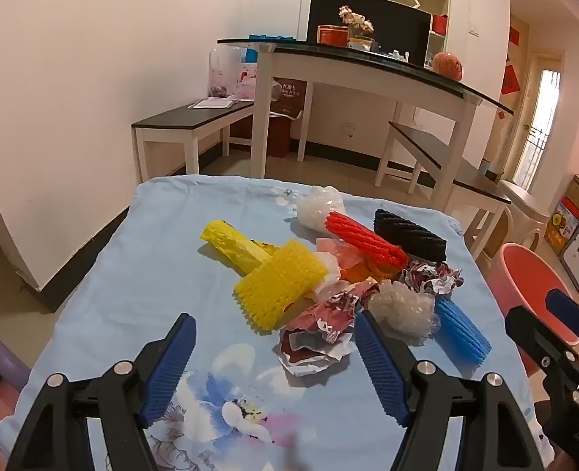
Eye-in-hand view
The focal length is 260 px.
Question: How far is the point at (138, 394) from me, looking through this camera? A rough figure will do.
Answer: Its depth is about 56 mm.

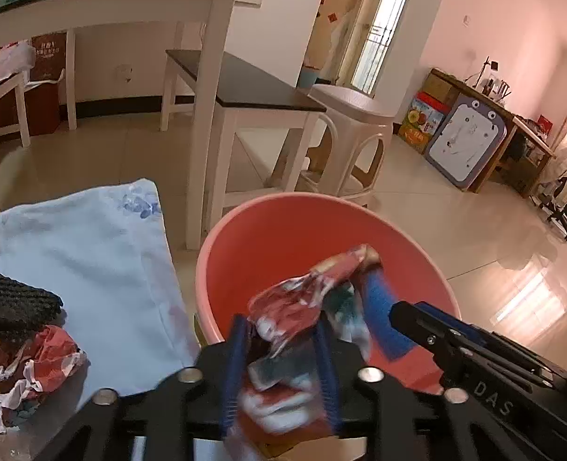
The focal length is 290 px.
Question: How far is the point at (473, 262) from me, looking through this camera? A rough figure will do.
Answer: Its depth is about 1273 mm.

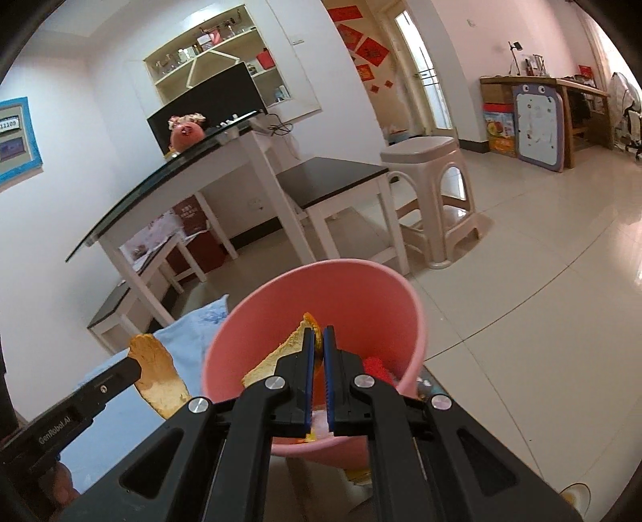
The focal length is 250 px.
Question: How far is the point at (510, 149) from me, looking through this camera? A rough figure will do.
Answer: Its depth is about 1501 mm.

